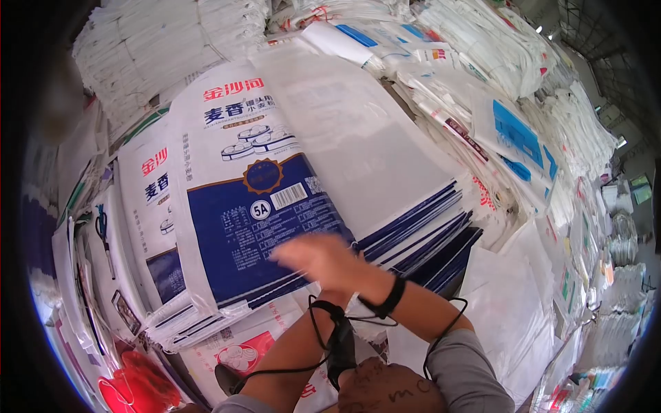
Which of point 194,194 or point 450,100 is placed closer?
point 194,194

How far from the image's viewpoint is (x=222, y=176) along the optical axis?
44.7 centimetres

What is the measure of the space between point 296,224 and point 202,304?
261mm

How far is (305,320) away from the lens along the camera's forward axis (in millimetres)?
336

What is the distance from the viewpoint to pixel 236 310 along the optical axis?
1.254 feet

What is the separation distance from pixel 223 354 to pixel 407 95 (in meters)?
1.295

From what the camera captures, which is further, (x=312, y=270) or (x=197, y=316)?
(x=197, y=316)

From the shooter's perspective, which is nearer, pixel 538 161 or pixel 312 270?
pixel 312 270

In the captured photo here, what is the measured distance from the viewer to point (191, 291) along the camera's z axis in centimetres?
30.6

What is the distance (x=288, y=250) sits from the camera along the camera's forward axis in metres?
0.314

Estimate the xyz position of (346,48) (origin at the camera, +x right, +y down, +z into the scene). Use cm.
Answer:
(0.8, -81.4, 86.6)

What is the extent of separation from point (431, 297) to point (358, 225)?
0.258 meters

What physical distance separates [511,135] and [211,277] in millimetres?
1248

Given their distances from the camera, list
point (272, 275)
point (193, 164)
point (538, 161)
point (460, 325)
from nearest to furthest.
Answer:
point (460, 325)
point (272, 275)
point (193, 164)
point (538, 161)

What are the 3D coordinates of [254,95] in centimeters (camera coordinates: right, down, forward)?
(-29.4, -36.3, 58.0)

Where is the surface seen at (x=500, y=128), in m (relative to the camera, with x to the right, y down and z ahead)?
(0.725, -0.368, 0.746)

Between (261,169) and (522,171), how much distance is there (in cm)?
102.0

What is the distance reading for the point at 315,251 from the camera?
0.307 metres

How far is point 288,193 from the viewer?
46.8cm

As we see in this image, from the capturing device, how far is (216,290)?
12.91 inches

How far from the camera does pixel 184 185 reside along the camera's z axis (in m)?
0.404

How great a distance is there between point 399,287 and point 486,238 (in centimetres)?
66.5

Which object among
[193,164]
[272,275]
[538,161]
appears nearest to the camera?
[272,275]
